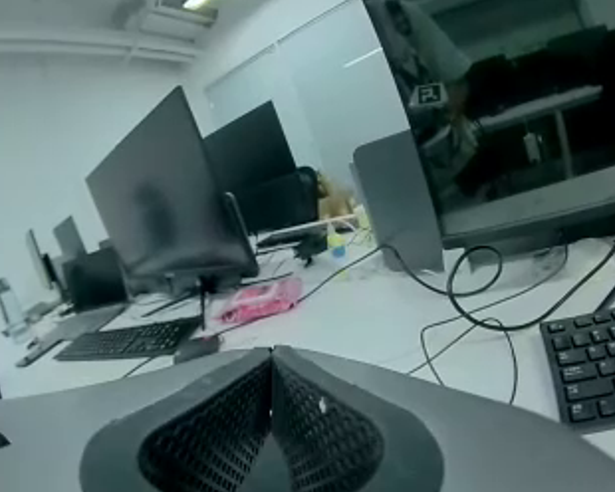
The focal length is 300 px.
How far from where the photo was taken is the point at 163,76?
9.871ft

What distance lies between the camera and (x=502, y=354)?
294 mm

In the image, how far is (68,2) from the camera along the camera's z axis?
179.5cm

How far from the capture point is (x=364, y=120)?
2.628m

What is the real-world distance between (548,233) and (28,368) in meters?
1.170

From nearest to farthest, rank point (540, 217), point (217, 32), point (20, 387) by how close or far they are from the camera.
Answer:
point (540, 217), point (20, 387), point (217, 32)

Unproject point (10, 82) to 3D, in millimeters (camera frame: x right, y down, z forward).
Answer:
(-2529, -1334, 1592)

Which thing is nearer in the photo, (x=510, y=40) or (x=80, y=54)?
(x=510, y=40)

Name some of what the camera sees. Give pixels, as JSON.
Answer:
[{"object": "monitor", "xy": [576, 78]}]

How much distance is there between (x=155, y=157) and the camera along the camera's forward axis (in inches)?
21.45

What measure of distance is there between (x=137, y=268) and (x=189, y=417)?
87.7 centimetres

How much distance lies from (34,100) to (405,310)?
315.4 centimetres

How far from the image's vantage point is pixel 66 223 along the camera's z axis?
154.8 centimetres

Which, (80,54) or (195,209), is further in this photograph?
(80,54)

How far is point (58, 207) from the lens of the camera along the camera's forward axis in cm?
199.6

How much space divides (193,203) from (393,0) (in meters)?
0.467

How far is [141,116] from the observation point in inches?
108.33

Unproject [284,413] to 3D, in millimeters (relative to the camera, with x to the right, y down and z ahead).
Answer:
(-7, 60, 101)
